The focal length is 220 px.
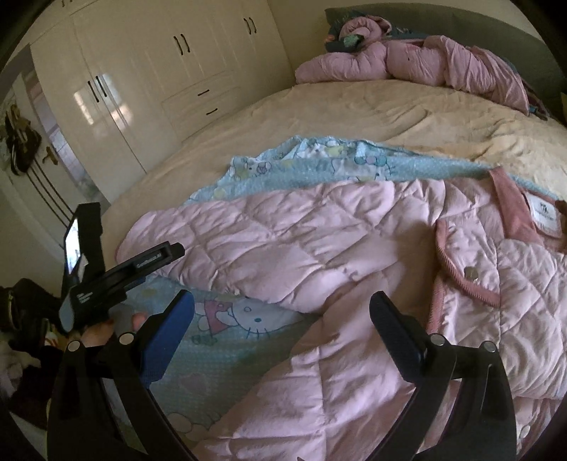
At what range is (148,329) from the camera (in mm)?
70

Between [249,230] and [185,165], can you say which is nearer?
[249,230]

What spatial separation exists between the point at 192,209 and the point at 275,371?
30.0cm

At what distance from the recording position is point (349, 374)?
0.429 ft

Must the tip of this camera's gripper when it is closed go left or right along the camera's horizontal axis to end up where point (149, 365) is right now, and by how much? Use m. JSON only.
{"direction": "left", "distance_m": 0.050}

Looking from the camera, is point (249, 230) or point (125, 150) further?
point (125, 150)

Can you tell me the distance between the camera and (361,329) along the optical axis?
152 mm

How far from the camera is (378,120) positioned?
495 millimetres

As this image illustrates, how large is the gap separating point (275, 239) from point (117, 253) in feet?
1.151

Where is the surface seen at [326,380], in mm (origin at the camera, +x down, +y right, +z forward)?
(109, 33, 133)

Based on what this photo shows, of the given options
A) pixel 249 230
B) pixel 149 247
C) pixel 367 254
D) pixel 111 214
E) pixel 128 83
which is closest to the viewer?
pixel 367 254

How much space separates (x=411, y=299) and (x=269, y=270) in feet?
0.440

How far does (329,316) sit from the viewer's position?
17.5cm

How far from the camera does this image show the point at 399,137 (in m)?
0.393

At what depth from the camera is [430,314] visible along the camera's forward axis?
0.122 meters

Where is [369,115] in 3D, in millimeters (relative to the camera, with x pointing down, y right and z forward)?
(-341, 254, 532)

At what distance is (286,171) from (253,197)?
91mm

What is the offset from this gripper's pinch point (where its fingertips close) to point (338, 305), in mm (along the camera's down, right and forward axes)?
(25, 47, 46)

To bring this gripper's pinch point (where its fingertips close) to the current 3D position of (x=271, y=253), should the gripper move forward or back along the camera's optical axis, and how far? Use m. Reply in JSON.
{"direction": "forward", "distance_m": 0.093}

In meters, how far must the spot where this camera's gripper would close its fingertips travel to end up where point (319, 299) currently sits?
0.067

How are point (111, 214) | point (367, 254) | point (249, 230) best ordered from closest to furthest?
point (367, 254) < point (249, 230) < point (111, 214)

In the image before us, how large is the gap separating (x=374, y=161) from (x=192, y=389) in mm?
391

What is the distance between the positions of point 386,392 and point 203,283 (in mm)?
213

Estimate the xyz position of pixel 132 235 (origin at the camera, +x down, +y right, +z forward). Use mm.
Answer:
(5, -308, 373)

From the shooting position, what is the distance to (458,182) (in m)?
0.220

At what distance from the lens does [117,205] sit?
637 millimetres

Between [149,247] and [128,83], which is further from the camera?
[128,83]
